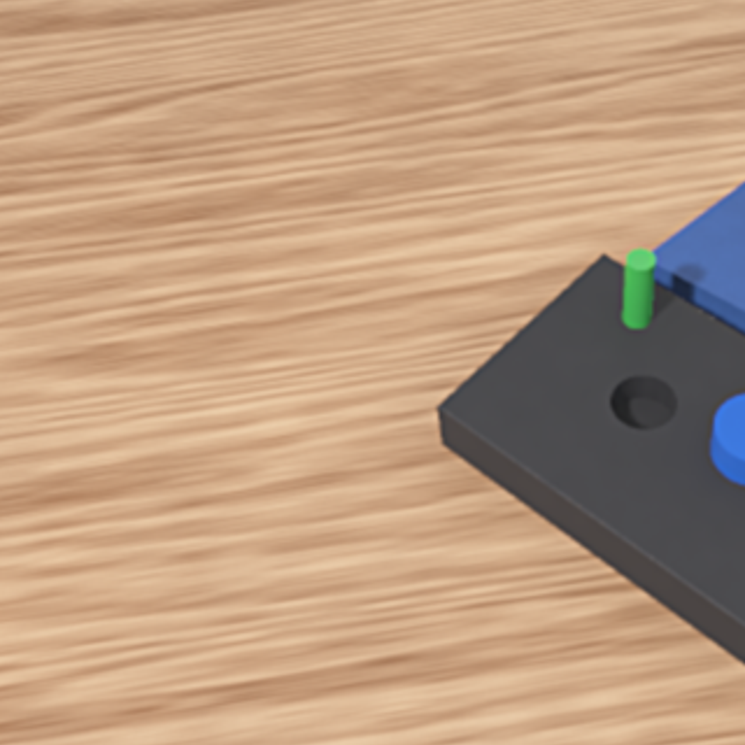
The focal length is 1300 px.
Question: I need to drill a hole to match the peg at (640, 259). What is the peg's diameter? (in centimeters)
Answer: 0.8 cm

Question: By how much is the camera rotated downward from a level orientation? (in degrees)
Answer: 52°

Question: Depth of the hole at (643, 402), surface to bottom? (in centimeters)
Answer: 1.1 cm

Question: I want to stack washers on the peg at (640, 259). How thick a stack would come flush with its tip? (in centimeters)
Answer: 2.5 cm

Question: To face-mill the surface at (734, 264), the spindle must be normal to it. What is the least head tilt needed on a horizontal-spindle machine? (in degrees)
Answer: 75°

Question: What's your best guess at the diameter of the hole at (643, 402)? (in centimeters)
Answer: 1.8 cm

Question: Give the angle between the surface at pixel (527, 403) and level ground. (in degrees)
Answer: 0°

